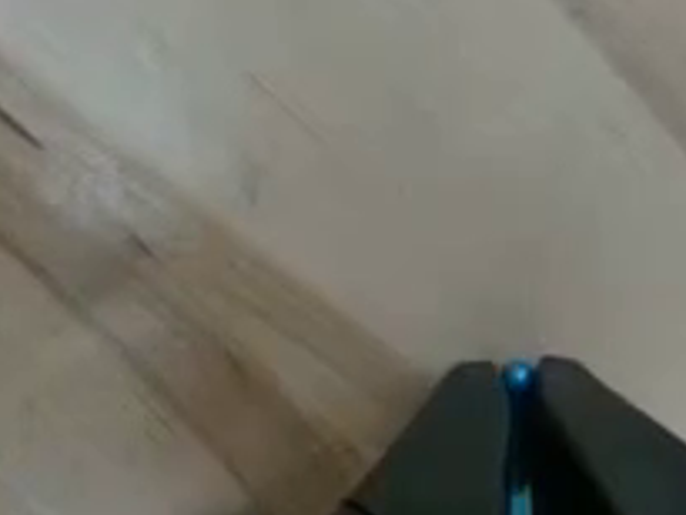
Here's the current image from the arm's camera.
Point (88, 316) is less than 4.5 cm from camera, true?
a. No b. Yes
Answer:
a
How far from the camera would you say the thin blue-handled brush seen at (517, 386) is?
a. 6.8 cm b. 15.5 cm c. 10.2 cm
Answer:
c
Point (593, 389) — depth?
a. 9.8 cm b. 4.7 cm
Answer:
a
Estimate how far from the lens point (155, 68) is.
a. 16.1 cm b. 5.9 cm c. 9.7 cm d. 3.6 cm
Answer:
c
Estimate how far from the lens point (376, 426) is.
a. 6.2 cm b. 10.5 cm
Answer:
b
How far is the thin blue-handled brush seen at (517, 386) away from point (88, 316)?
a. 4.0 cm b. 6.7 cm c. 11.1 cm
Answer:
a
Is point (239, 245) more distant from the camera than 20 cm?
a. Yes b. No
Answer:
b
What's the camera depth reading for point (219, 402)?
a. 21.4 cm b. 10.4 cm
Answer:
b
